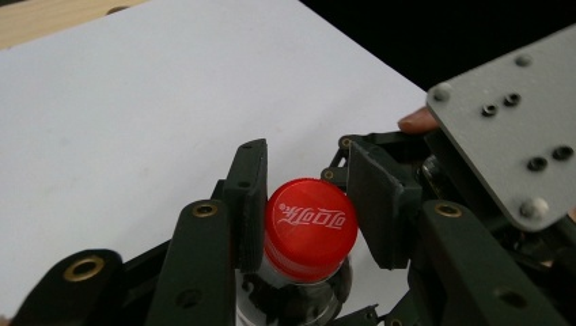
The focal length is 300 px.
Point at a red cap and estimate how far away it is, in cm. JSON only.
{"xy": [310, 215], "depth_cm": 9.8}
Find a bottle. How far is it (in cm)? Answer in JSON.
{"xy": [313, 234], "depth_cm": 9.4}
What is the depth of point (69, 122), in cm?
29.0
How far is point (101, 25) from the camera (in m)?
0.361
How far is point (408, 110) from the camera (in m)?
0.436
